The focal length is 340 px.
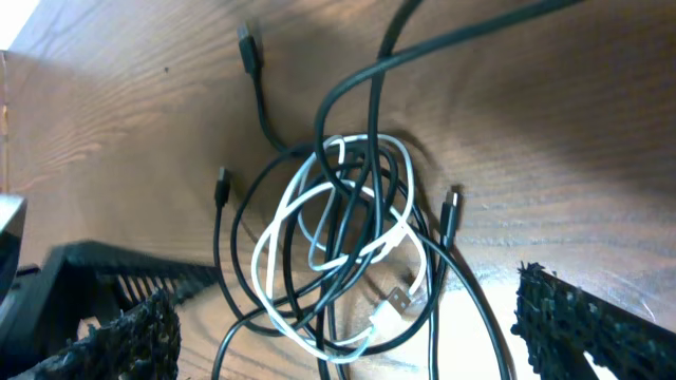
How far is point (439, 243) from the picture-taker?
0.652 feet

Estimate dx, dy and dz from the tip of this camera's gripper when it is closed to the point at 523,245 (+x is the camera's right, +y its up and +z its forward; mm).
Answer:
(97, 6, 80)

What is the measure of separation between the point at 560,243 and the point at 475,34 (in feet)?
0.383

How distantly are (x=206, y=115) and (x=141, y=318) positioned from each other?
28.2cm

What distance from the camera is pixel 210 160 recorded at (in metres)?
0.328

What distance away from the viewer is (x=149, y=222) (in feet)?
1.296

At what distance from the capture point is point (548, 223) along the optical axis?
168mm

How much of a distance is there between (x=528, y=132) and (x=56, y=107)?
0.721 meters

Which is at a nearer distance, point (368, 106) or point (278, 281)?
point (368, 106)

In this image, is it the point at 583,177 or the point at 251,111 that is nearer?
the point at 583,177

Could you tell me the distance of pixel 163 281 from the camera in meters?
0.196

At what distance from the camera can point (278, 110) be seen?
27.7 cm

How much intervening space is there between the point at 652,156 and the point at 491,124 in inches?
2.67

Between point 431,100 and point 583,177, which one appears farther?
point 431,100

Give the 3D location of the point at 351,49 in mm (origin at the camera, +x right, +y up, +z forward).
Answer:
(11, 96, 236)

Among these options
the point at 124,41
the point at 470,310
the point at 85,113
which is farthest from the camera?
the point at 85,113

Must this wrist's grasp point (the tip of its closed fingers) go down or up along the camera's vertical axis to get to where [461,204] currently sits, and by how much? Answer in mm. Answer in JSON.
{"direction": "up", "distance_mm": 26}

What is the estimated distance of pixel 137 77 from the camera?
415mm

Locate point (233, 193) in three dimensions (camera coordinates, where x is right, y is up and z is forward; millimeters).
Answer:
(-90, -5, 308)

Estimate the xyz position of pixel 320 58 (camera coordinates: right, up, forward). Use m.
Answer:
(-0.010, 0.095, 0.252)

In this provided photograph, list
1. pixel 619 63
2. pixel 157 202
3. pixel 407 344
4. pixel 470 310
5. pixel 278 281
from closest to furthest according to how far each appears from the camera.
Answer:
1. pixel 619 63
2. pixel 470 310
3. pixel 407 344
4. pixel 278 281
5. pixel 157 202

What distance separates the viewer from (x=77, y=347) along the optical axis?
6.4 centimetres

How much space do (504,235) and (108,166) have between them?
491mm

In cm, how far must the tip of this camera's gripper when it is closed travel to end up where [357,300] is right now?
14.4

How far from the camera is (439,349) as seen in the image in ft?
0.652

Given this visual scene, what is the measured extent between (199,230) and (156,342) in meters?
0.265

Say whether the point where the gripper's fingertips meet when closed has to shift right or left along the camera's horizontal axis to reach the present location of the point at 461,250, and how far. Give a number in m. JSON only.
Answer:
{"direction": "right", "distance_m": 0.071}
